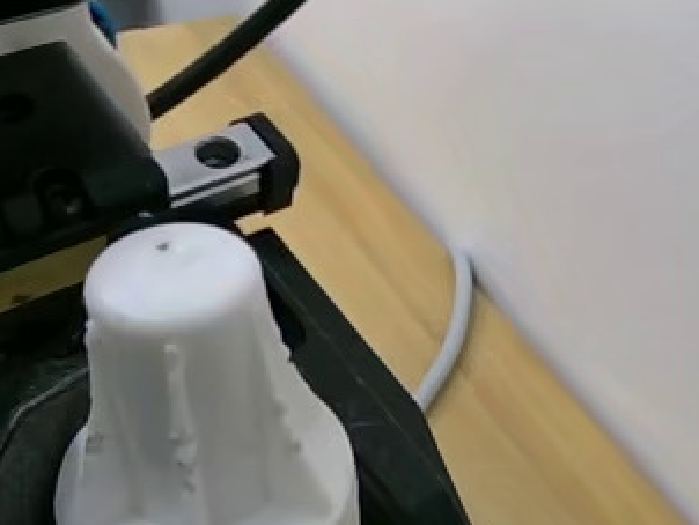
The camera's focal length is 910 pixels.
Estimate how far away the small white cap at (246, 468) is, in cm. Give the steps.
Physical size: about 2.5 cm
Edges: (58, 485), (353, 460)
Size in pixels = sqrt((353 - 58)^2 + (485 - 460)^2) = 296 px
Depth = focal length * physical size / size in pixels = 910 * 2.5 / 296 = 7.7 cm
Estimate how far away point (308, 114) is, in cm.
54.1
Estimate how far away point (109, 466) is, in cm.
7.5
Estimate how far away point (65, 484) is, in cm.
7.6
